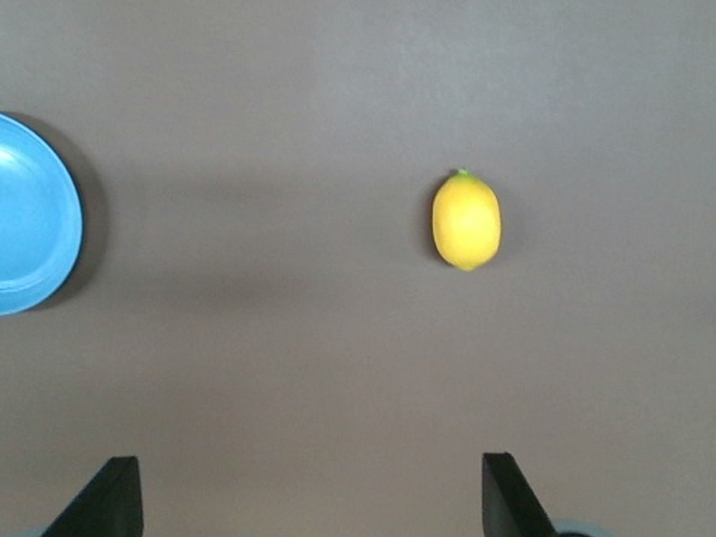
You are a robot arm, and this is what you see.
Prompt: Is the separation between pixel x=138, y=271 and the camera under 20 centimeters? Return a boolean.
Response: False

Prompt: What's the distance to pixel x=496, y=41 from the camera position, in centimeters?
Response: It's about 52.2 centimeters away.

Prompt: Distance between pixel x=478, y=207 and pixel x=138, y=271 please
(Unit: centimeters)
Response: They're about 33.3 centimeters apart.

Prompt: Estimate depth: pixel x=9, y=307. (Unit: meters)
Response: The camera is 0.552 meters from pixel x=9, y=307.

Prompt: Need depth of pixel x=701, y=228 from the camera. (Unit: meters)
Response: Estimated at 0.568 meters.

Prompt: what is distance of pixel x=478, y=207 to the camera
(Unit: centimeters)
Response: It's roughly 50.4 centimeters from the lens.

